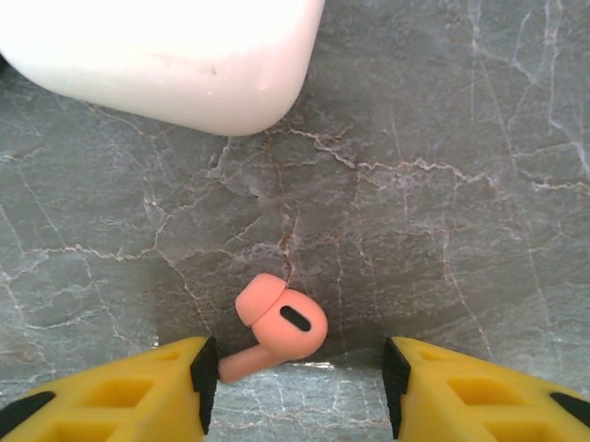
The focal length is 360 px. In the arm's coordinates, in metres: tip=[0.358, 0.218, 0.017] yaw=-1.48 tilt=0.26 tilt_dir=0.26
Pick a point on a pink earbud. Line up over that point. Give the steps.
Pink earbud: at (281, 324)
Where the gripper would land: (300, 352)
Error right in the picture ≈ -0.004 m
Error up in the picture ≈ 0.014 m
Picture right, in the arm's axes = (cos(yaw), sin(yaw)) = (cos(-1.48), sin(-1.48)) = (0.091, -0.996)
Picture up, in the arm's axes = (-sin(yaw), cos(yaw)) = (0.996, 0.091)
Move = error right · picture right + error up · picture up = -0.004 · (0.091, -0.996) + 0.014 · (0.996, 0.091) = (0.014, 0.005) m
Goal = tip + move = (0.358, 0.218) + (0.014, 0.005) = (0.372, 0.223) m
Distance to move = √(0.014² + 0.005²) = 0.015 m
Lined up before moving (within 0.02 m)? 0.015 < 0.02, so yes
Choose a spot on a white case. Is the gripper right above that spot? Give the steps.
White case: at (167, 47)
Where the gripper would land: (300, 352)
Error right in the picture ≈ -0.021 m
Error up in the picture ≈ 0.069 m
Picture right, in the arm's axes = (cos(yaw), sin(yaw)) = (cos(-1.48), sin(-1.48)) = (0.091, -0.996)
Picture up, in the arm's axes = (-sin(yaw), cos(yaw)) = (0.996, 0.091)
Move = error right · picture right + error up · picture up = -0.021 · (0.091, -0.996) + 0.069 · (0.996, 0.091) = (0.067, 0.027) m
Goal = tip + move = (0.358, 0.218) + (0.067, 0.027) = (0.425, 0.245) m
Distance to move = √(0.067² + 0.027²) = 0.072 m
Lined up (within 0.02 m)? 0.072 ≥ 0.02, so no
